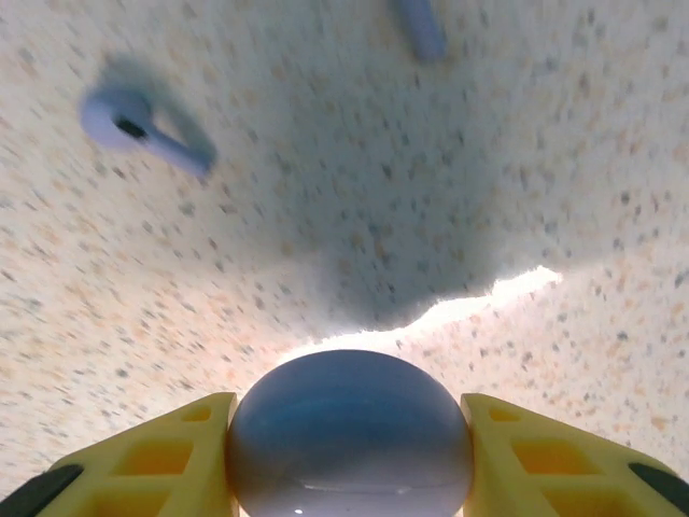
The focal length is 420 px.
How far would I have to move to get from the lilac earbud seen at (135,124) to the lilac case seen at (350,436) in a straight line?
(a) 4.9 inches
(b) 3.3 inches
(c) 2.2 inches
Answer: (b) 3.3 inches
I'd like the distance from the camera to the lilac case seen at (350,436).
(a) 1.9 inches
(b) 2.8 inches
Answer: (b) 2.8 inches
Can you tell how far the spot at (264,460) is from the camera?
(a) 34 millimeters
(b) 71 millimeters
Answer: (b) 71 millimeters
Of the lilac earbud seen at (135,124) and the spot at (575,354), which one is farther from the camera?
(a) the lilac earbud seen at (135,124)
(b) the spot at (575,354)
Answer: (b) the spot at (575,354)
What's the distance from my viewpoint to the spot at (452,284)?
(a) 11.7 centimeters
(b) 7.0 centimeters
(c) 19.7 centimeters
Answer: (a) 11.7 centimeters
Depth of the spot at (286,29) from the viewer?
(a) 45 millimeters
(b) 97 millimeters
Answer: (b) 97 millimeters
